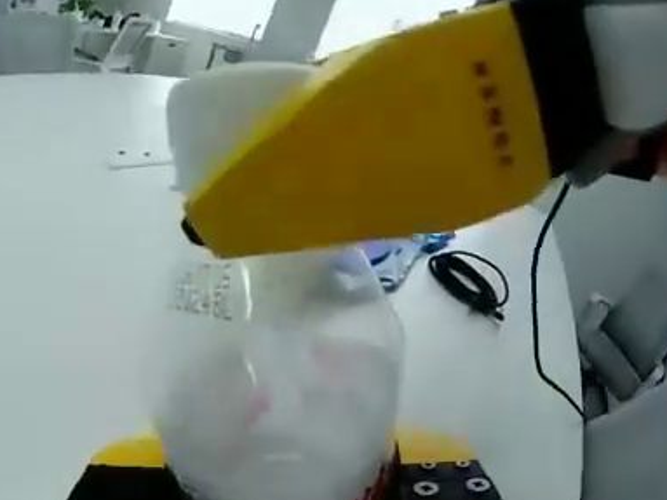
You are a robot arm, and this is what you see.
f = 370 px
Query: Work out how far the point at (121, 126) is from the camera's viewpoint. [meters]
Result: Approximately 0.5 meters.
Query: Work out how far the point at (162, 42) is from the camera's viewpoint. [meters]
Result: Approximately 2.7 meters.
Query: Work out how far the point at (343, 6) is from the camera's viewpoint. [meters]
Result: Approximately 2.6 meters.
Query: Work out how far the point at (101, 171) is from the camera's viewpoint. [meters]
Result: Approximately 0.3 meters.
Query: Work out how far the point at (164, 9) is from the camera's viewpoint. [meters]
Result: Approximately 3.5 meters.
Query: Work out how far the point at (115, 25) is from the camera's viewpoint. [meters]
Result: Approximately 2.3 meters.
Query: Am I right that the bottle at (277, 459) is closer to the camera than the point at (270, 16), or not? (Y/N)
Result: Y.
